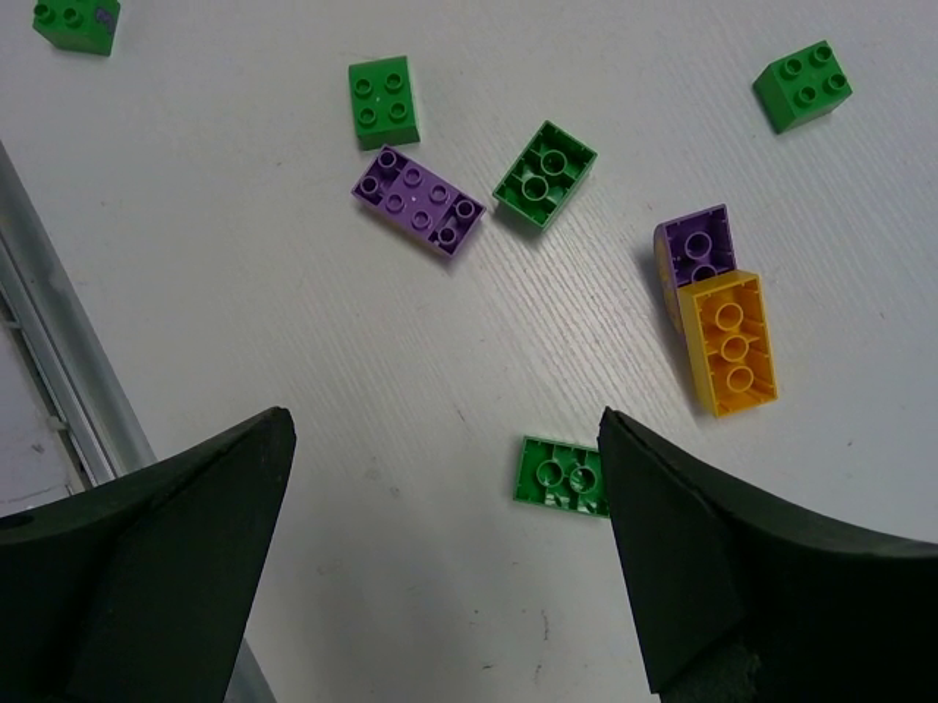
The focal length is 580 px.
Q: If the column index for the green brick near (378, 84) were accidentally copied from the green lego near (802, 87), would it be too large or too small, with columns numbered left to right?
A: too large
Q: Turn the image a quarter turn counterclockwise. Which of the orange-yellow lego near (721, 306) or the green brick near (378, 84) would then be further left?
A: the green brick
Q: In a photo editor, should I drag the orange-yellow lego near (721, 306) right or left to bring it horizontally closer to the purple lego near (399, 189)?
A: left
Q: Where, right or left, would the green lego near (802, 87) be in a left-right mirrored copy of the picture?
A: left
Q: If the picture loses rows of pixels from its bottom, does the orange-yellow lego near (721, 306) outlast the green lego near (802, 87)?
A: no
